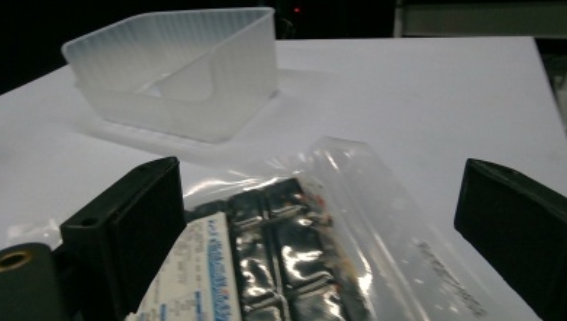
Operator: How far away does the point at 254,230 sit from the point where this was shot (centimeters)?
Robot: About 19.9 centimetres from the camera.
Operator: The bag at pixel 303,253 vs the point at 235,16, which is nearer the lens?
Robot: It looks like the bag at pixel 303,253 is nearer.
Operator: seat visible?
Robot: No
